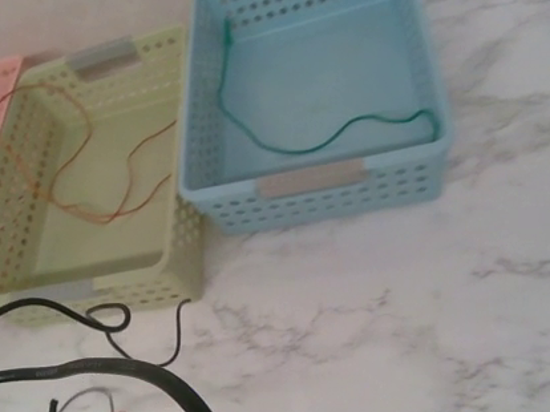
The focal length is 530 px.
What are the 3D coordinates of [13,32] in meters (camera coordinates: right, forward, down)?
(-0.316, 0.632, -0.210)

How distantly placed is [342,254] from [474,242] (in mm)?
103

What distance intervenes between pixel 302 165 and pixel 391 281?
5.66 inches

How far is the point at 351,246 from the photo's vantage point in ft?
1.451

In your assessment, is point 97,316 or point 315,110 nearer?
point 97,316

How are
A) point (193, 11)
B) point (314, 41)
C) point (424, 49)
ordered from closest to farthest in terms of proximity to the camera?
point (424, 49) < point (193, 11) < point (314, 41)

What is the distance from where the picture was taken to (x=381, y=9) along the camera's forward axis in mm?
584

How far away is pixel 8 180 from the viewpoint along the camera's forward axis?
1.725 feet

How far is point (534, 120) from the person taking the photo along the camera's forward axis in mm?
460

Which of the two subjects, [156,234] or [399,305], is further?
[156,234]

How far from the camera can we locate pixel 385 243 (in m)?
0.435

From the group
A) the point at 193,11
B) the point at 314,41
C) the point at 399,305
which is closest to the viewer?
the point at 399,305

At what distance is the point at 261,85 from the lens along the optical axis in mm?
575

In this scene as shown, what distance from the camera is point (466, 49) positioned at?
0.526 m

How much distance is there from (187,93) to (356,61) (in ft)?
0.600

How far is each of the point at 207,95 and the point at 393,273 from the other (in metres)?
0.250

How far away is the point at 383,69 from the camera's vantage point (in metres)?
0.536

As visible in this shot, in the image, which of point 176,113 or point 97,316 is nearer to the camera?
point 97,316

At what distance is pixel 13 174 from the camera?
534mm

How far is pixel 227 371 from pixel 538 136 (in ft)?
1.050

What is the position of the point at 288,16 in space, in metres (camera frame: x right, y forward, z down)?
(0.014, 0.602, -0.209)

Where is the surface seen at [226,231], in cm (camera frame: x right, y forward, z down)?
(-4.4, 47.1, 2.4)

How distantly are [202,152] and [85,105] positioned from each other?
21.9cm
